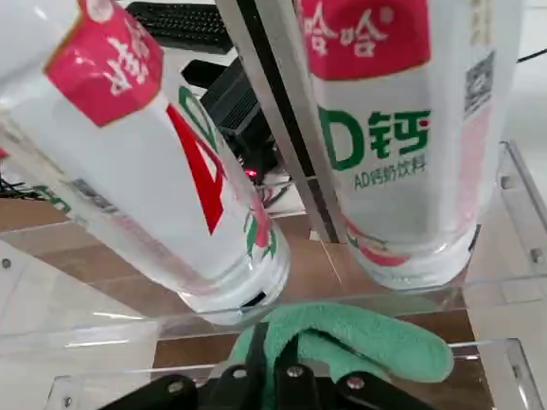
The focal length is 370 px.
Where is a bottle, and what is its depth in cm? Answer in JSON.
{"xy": [95, 119], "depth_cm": 9.5}
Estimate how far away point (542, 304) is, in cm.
18.2
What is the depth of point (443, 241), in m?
0.15
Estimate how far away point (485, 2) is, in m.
0.08
